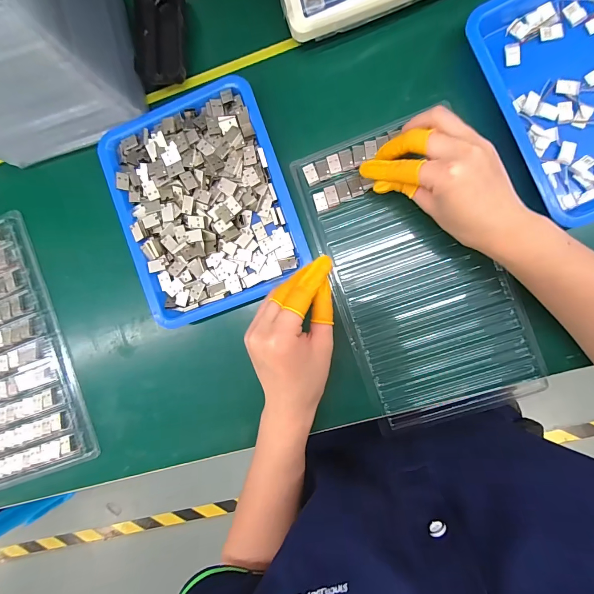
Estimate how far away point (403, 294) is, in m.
0.322
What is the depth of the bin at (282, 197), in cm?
34.0
